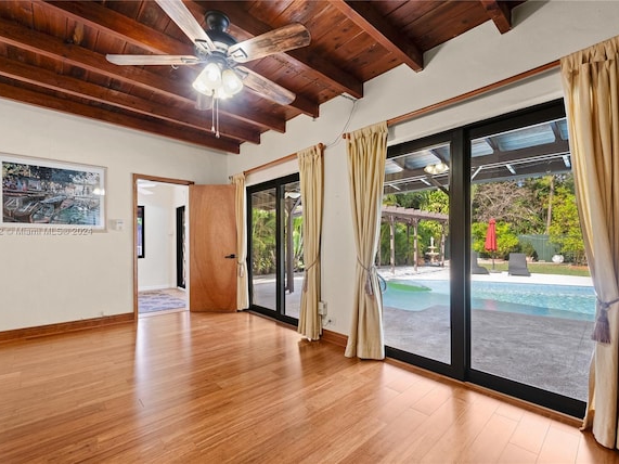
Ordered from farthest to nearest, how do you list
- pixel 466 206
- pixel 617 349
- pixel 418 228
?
pixel 418 228
pixel 466 206
pixel 617 349

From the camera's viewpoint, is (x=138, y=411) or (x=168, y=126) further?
(x=168, y=126)

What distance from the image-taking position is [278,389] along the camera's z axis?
237 centimetres

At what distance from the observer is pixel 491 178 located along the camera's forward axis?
8.10 feet

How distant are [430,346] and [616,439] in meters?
1.33

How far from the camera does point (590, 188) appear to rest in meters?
1.83

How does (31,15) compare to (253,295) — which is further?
(253,295)

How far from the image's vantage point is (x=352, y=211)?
10.3 ft

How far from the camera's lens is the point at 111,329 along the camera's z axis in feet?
13.0

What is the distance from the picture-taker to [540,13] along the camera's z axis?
2100 millimetres

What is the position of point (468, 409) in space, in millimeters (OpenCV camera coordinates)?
(1124, 1254, 2133)

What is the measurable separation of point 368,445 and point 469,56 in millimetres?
2910

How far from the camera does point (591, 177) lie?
183cm

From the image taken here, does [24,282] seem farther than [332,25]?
Yes

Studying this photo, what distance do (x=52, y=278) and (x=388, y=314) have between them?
14.1 ft

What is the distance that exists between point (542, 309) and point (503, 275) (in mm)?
348

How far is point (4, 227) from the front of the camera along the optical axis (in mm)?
3455

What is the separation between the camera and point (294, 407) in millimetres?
2130

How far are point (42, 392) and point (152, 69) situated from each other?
303 cm

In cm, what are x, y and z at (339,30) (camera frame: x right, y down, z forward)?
(25, -166, 245)

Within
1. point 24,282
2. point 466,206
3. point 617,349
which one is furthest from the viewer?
point 24,282

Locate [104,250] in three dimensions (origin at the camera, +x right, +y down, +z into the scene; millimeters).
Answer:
(-2943, 272, 4157)

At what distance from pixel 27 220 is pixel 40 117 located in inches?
52.5
